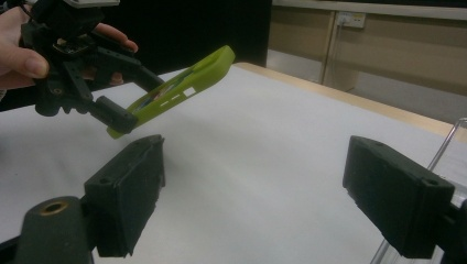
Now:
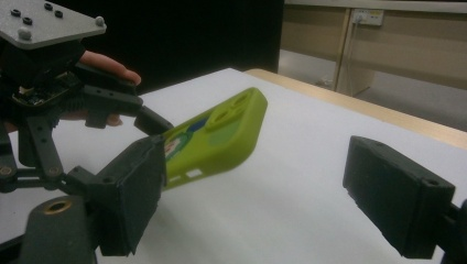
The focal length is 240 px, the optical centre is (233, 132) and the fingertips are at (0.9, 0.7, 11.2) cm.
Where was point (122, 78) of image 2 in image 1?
[124, 45]
